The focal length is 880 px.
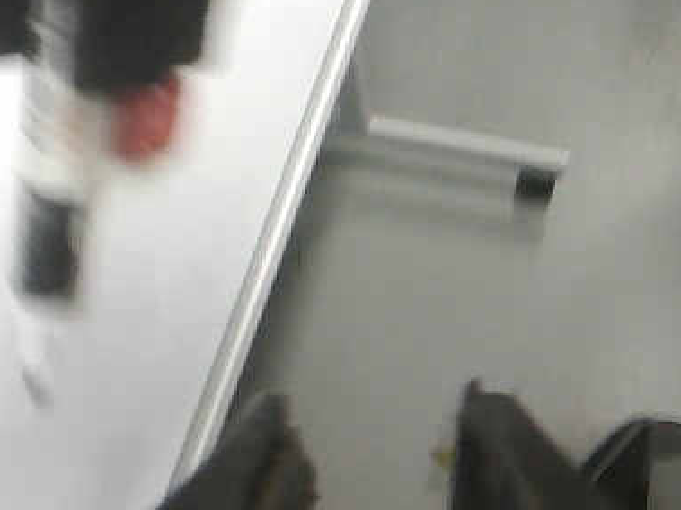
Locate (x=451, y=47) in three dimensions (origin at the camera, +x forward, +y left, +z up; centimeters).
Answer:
(153.7, -19.5, 36.4)

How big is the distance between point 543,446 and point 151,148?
0.353 ft

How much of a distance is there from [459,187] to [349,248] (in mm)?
198

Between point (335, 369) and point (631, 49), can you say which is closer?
point (335, 369)

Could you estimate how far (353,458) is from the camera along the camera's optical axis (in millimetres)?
1192

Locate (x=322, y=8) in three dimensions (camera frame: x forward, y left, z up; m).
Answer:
(0.523, 0.010, 0.146)

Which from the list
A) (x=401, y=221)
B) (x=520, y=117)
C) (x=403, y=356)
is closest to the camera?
(x=403, y=356)

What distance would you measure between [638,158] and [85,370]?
1173 millimetres

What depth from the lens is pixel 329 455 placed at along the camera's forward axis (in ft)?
3.939

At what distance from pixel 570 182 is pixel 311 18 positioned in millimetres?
946

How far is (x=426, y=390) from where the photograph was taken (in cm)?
122.2

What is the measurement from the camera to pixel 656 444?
0.960 m

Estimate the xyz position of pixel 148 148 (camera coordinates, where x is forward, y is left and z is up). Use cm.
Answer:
(17.6, 3.8, 2.1)

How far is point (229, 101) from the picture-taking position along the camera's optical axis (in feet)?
1.515

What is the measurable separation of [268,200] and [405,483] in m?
0.774

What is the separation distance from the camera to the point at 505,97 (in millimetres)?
1474

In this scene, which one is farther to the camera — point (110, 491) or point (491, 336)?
point (491, 336)

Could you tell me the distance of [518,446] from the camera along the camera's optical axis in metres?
0.098

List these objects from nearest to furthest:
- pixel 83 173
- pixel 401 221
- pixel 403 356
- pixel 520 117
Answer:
pixel 83 173 → pixel 403 356 → pixel 401 221 → pixel 520 117

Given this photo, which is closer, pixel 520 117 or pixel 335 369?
pixel 335 369

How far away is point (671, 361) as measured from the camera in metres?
1.228

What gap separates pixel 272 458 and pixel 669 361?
1233 millimetres

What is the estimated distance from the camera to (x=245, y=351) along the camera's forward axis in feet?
1.505
